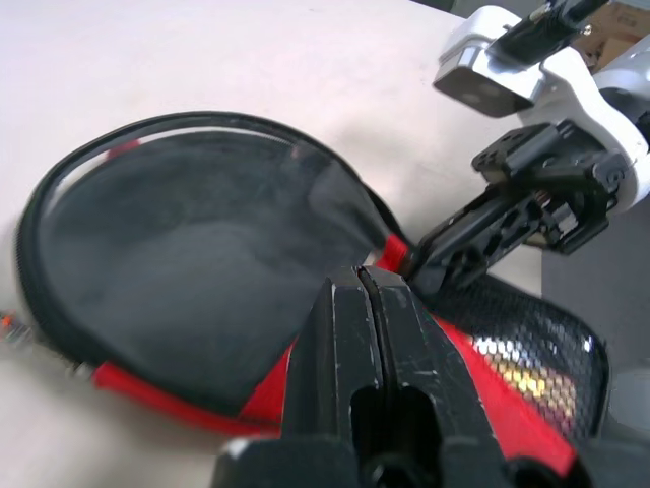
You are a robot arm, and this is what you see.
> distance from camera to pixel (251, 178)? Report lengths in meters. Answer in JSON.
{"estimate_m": 0.230}
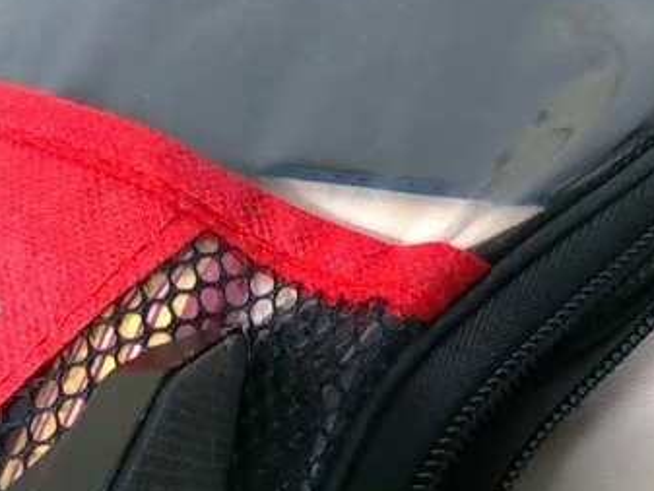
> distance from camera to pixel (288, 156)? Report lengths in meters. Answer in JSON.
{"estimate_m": 0.119}
